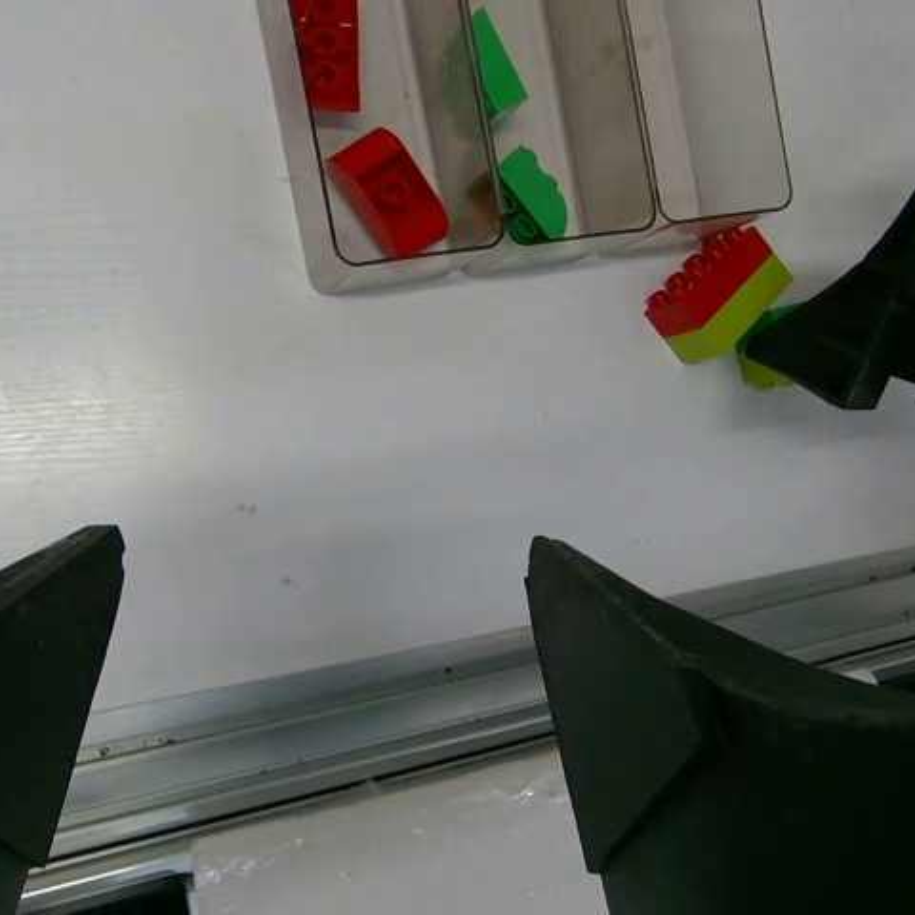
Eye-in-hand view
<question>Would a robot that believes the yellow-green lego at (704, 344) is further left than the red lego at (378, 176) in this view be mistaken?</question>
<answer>Yes.</answer>
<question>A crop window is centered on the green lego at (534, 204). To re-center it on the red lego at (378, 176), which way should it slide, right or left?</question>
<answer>Left.</answer>
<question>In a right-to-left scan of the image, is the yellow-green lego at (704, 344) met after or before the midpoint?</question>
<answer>Before.</answer>
